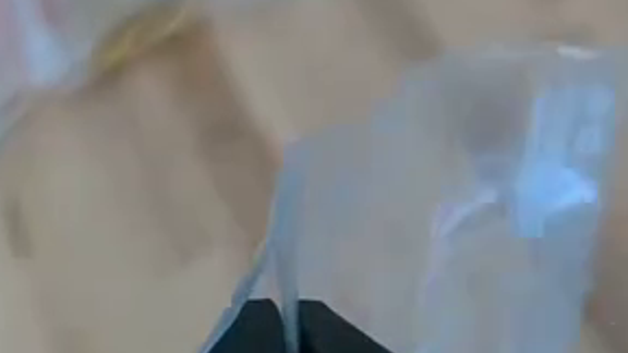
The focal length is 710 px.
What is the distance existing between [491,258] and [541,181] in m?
0.035

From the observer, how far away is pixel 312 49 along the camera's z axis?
1.134 ft

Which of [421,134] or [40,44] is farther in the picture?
[40,44]

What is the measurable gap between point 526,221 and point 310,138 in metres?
0.100

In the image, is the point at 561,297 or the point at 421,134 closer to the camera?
the point at 561,297

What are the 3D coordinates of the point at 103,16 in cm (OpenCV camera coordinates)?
(-11.8, -8.9, 38.9)

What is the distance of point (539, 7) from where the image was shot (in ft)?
1.024

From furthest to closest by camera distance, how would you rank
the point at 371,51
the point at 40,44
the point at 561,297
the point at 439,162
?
the point at 40,44, the point at 371,51, the point at 439,162, the point at 561,297

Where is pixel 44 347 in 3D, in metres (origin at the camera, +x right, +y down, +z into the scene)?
(-0.131, 0.083, 0.329)

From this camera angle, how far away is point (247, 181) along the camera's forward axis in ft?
1.076

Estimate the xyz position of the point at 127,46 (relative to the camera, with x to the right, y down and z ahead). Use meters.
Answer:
(-0.101, -0.070, 0.376)

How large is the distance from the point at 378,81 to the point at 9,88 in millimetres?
223

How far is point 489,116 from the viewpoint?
0.980ft

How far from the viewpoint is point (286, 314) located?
0.100m

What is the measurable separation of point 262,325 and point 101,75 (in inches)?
12.71

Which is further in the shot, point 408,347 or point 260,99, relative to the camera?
point 260,99

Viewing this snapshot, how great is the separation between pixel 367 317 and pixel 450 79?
0.109 meters

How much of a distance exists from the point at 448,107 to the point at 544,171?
1.88 inches

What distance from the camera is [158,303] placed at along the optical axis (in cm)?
31.8

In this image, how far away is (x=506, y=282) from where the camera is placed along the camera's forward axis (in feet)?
0.879

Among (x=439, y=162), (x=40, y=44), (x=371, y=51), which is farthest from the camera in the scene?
(x=40, y=44)

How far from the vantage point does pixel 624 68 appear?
28.8 centimetres

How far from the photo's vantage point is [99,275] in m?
0.336
